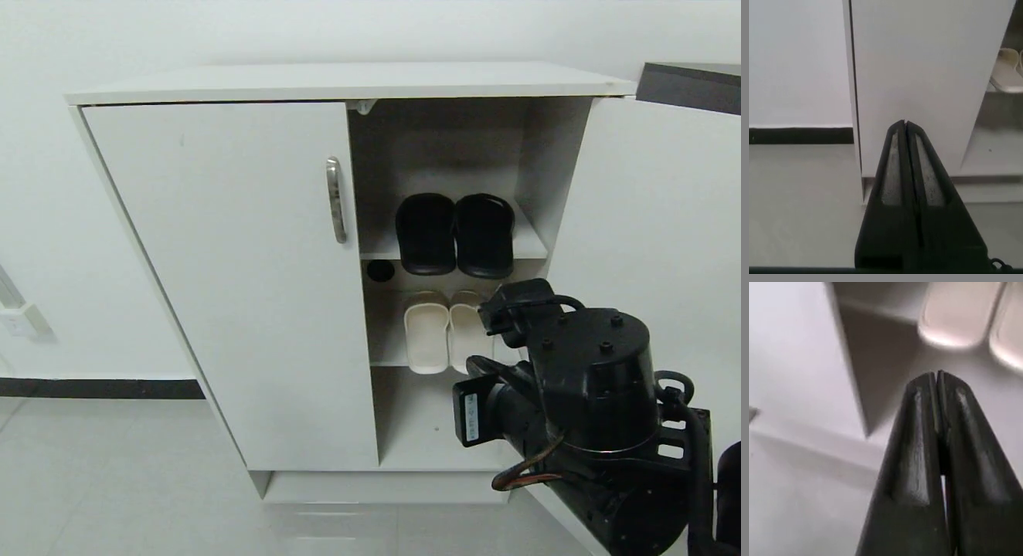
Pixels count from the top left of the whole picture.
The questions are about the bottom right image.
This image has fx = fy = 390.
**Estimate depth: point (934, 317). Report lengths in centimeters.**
40.5

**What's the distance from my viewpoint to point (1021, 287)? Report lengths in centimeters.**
40.2

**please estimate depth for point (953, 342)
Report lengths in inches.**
15.7

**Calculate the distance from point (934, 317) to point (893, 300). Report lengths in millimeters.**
58

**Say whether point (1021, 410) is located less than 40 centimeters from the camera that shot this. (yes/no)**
no

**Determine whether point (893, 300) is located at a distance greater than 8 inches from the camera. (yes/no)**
yes

